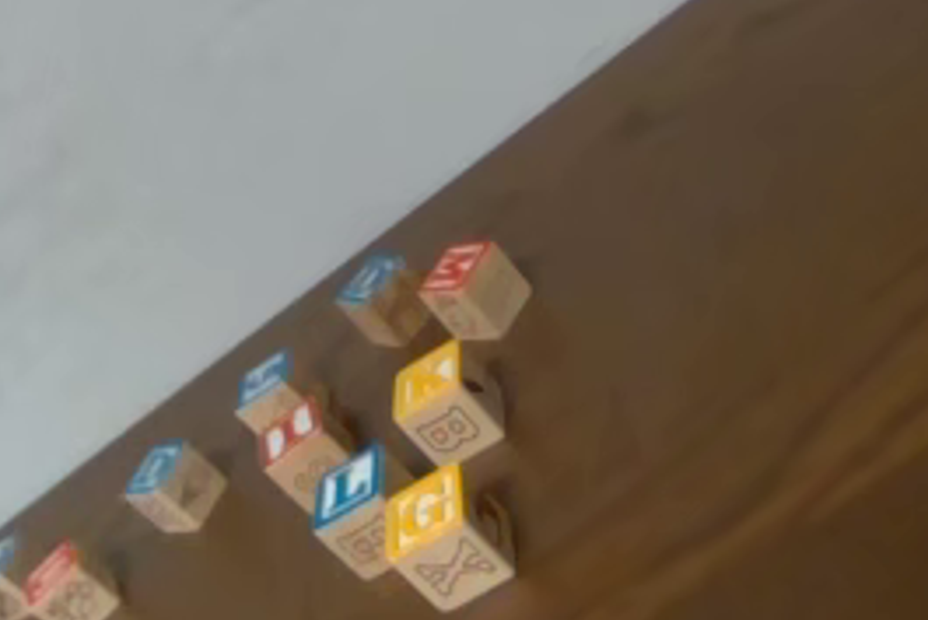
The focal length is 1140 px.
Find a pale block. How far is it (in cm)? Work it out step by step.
Location: (449, 537)
Edges: (418, 479), (477, 598)
Apparent size = √((477 - 418)² + (598 - 479)²) = 133 px
Actual size ≈ 4.2 cm
Depth = focal length × actual size / apparent size = 1140 × 4.2 / 133 = 36.0 cm
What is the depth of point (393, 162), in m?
0.61
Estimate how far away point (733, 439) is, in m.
0.34
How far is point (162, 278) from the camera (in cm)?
62.5
